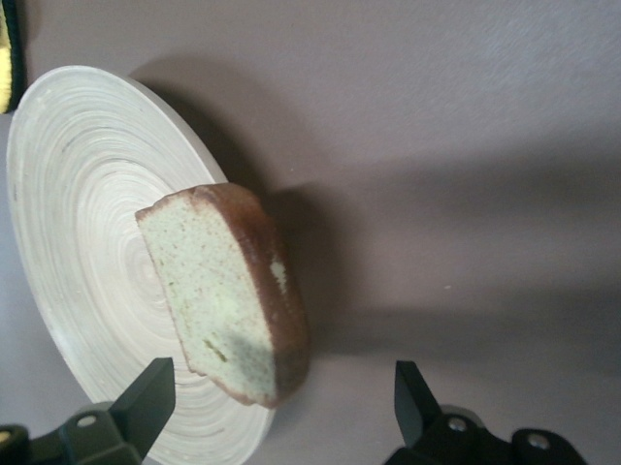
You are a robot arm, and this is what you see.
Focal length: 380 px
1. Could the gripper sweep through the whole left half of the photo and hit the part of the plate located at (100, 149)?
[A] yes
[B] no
A
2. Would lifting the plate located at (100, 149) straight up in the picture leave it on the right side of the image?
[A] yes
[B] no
B
